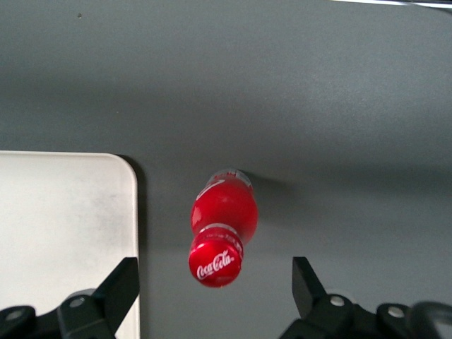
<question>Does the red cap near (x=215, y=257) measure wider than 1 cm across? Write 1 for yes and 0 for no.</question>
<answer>1</answer>
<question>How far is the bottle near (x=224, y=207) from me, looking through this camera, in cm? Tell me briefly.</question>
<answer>Approximately 18 cm.</answer>
